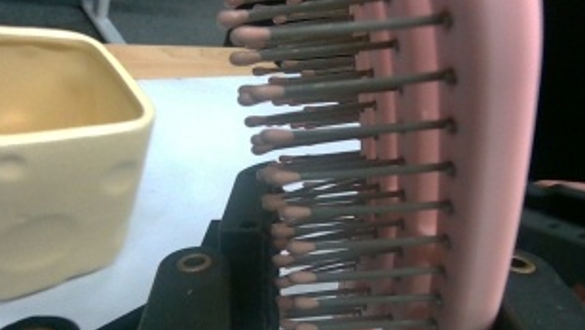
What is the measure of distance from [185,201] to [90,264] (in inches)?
3.73

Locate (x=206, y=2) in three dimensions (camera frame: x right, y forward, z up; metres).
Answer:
(-0.469, 2.279, 0.880)

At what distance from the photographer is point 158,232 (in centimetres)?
28.3

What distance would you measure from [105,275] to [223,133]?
190 millimetres

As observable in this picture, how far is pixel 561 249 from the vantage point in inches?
5.89

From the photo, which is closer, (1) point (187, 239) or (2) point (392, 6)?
(2) point (392, 6)

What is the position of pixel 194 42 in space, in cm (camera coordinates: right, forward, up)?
(-43.9, 187.8, 54.8)

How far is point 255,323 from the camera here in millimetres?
80

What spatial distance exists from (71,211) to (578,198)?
0.217m

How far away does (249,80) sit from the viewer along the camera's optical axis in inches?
19.76

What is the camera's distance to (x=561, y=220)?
16.1 centimetres

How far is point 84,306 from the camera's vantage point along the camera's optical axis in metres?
0.224

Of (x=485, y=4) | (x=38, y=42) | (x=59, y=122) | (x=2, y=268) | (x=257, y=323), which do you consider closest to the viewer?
(x=485, y=4)

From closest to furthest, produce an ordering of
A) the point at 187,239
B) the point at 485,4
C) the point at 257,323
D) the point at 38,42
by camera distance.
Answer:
the point at 485,4 < the point at 257,323 < the point at 38,42 < the point at 187,239

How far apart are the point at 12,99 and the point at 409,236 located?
0.229m

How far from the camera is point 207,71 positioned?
506mm

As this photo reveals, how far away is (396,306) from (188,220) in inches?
9.84

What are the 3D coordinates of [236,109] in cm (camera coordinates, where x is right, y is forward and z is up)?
(-5.9, 44.2, 5.9)

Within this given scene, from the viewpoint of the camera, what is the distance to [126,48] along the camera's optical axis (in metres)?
0.476

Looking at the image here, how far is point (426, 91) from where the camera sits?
60 mm

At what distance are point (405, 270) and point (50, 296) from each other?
0.730 ft

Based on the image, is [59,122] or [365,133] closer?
[365,133]

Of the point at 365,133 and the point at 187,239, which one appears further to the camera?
the point at 187,239
